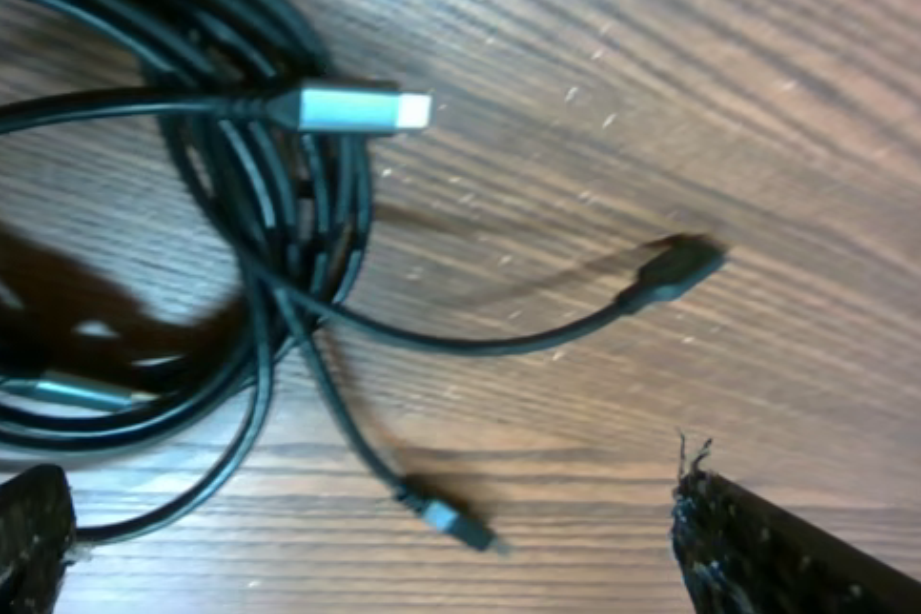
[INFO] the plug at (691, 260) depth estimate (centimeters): 17.2
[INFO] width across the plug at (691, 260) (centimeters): 1.3
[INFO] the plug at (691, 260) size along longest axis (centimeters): 3.1
